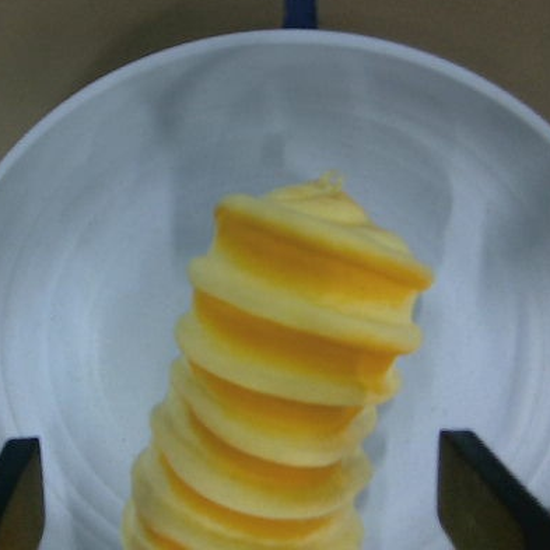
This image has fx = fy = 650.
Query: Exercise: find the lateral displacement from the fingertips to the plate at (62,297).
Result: left by 5.1 cm
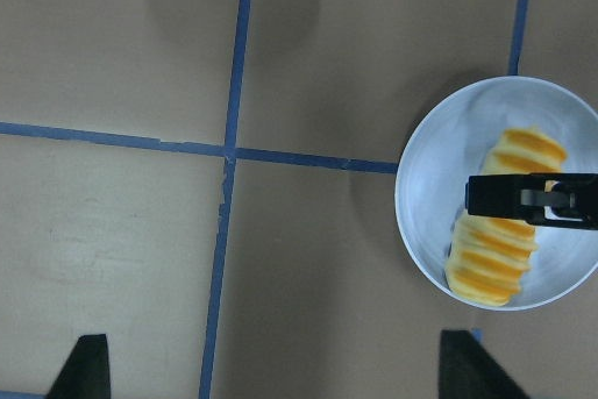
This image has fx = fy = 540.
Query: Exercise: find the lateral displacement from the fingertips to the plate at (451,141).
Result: right by 18.3 cm
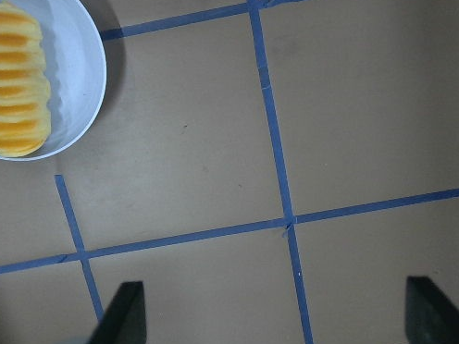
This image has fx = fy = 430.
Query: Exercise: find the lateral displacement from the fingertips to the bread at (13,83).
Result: left by 23.2 cm
